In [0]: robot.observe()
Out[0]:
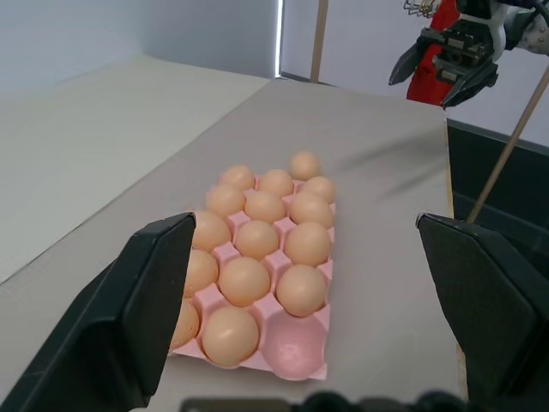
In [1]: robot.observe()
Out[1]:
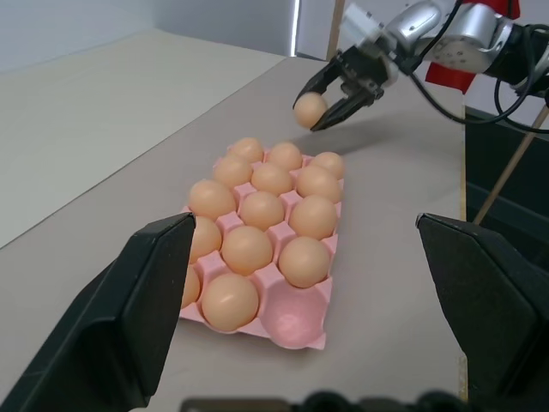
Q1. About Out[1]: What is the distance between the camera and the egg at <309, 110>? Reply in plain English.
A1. 39.6cm or so.

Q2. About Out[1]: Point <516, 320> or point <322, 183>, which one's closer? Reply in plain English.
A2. The nearer one is point <516, 320>.

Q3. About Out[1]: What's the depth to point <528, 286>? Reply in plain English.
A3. I'd say 6.2cm.

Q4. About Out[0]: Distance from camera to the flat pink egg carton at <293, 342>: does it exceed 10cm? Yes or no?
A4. Yes.

